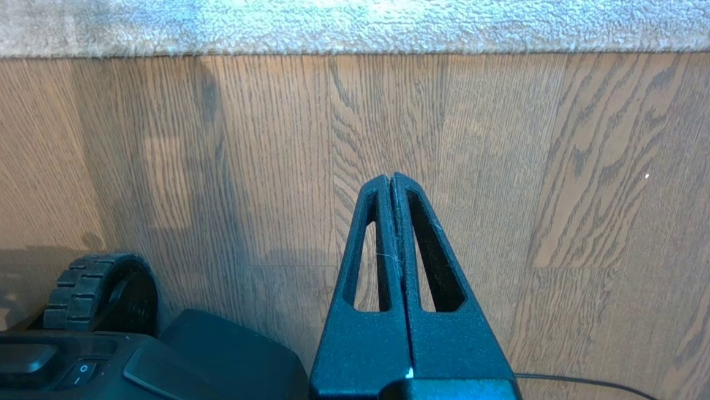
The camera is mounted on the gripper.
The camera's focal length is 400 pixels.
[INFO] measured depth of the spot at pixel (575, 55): 16 in
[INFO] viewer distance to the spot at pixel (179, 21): 16 in
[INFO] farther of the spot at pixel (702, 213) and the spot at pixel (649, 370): the spot at pixel (649, 370)
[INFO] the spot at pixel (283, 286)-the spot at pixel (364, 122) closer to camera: the spot at pixel (364, 122)
